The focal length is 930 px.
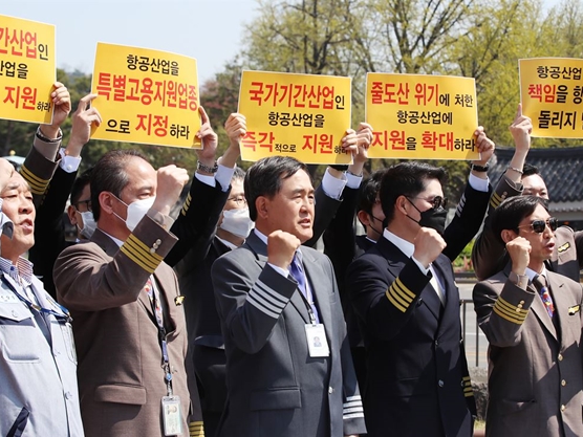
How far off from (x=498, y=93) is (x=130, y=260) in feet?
85.4

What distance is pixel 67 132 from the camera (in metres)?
38.1

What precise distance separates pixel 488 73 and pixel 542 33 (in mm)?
4051

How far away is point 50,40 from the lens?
493 cm

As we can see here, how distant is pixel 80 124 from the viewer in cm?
476

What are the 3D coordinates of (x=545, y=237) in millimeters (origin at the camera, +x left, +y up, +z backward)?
(-1402, -104, -5156)

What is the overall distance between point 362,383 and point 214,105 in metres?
30.4

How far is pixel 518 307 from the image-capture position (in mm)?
4715

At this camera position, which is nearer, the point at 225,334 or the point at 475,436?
the point at 225,334

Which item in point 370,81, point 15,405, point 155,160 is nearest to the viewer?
point 15,405

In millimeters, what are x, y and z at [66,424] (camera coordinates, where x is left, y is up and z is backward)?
(849, -780, -3504)

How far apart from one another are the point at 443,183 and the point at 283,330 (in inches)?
64.8

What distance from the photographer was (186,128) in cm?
524

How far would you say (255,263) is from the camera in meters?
4.33

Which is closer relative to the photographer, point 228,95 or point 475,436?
point 475,436

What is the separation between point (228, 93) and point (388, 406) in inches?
1181

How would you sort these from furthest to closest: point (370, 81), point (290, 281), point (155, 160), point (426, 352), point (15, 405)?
point (155, 160) > point (370, 81) > point (426, 352) > point (290, 281) > point (15, 405)

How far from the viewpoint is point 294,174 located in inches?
177

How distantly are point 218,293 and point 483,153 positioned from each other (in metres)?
2.33

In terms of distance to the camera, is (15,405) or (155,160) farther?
(155,160)

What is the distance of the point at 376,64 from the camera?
29602mm

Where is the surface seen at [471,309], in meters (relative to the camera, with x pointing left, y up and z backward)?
(-3.93, -1.99, -20.41)

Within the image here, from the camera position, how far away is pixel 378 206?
18.9 feet
